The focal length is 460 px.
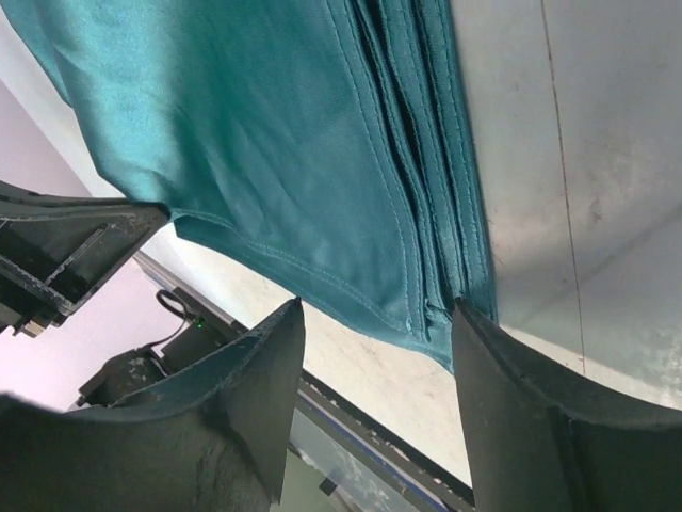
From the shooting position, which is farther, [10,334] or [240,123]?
[10,334]

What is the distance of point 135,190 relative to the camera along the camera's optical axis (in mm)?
275

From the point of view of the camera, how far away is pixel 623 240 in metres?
0.09

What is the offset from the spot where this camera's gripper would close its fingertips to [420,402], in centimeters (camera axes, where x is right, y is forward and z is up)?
(3.0, 9.2, -6.1)

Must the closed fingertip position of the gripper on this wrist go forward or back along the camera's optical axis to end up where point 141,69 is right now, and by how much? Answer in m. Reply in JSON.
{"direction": "forward", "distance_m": 0.037}

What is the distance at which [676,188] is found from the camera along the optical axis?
0.07 meters

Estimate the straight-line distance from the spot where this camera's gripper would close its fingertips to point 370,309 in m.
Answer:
0.03

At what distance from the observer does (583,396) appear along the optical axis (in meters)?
0.07

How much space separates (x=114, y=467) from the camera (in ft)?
0.16

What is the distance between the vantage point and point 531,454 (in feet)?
0.22

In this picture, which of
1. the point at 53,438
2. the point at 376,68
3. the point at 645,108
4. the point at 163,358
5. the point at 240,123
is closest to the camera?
the point at 53,438

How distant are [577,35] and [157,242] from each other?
1.671ft

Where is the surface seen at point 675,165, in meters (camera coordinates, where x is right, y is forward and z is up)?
(0.056, 0.072, 0.015)

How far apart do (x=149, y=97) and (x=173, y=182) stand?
0.06 meters

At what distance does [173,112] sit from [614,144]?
17.3cm

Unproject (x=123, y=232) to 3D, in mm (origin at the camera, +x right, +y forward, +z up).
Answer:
(-136, 302, 15)

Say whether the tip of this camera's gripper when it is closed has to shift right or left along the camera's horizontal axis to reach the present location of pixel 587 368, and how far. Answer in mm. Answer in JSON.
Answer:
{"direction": "right", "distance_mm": 57}

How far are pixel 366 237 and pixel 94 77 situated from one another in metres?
0.14

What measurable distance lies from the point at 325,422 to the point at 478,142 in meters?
0.43

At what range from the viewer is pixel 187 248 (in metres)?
0.42

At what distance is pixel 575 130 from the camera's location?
8.1 centimetres

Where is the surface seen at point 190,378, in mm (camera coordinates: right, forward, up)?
(-28, 88, -23)

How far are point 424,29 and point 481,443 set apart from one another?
89 mm

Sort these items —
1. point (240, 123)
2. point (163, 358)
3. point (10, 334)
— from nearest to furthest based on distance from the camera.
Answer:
1. point (240, 123)
2. point (163, 358)
3. point (10, 334)

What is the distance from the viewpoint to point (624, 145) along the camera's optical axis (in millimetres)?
76

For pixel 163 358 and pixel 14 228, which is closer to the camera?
pixel 14 228

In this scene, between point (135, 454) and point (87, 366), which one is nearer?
point (135, 454)
